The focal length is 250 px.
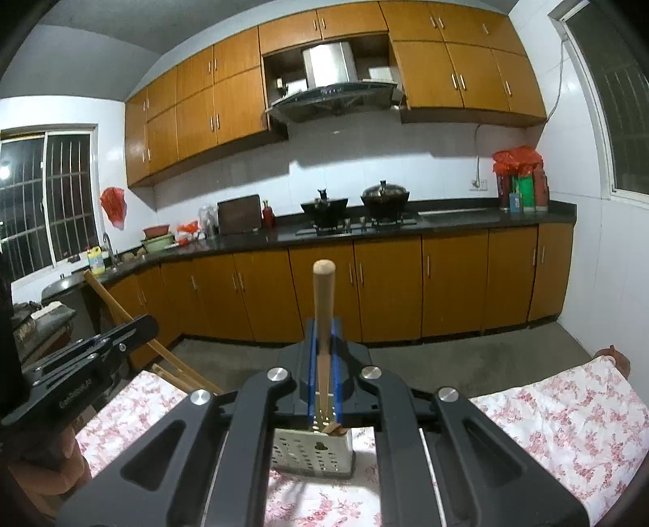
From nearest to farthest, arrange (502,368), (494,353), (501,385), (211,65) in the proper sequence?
1. (501,385)
2. (502,368)
3. (494,353)
4. (211,65)

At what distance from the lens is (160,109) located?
152.3cm

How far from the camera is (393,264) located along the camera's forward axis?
4.420 feet

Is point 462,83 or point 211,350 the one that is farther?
point 211,350

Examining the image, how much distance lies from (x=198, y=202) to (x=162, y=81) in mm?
1293

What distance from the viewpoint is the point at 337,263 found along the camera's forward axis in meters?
1.412

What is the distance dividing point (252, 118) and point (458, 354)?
79.63 inches

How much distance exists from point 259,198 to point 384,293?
1267 millimetres

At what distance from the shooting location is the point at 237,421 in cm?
5.8

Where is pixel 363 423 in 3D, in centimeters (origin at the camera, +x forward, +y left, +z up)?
(6.7, -1.3, -5.1)

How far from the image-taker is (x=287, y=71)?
1573 millimetres

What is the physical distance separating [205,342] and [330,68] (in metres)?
2.290

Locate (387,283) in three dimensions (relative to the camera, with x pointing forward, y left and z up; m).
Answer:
(1.386, -0.371, -0.107)

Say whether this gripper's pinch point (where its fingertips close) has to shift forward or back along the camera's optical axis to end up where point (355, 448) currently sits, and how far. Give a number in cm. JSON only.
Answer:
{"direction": "forward", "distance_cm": 18.7}

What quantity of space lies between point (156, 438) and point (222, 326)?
6.175ft

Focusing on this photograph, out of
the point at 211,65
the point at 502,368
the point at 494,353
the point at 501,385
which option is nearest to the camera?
the point at 501,385

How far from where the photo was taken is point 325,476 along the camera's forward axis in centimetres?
26.6

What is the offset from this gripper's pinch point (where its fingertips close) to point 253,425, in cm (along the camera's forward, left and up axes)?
(-7.3, 2.0, -0.8)

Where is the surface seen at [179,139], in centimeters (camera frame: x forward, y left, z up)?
(157.9, 115.7, 100.4)

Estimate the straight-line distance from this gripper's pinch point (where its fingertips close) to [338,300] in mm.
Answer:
1366

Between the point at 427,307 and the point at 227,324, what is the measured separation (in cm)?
138.6

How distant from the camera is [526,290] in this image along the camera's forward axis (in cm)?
120.3

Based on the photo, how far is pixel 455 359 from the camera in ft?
4.098

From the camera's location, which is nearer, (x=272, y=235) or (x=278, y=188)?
(x=272, y=235)

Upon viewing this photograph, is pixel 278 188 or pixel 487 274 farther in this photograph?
pixel 278 188

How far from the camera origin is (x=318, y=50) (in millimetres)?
1258

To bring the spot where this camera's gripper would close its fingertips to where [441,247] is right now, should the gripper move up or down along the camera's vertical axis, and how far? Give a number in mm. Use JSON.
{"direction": "up", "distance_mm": 127}
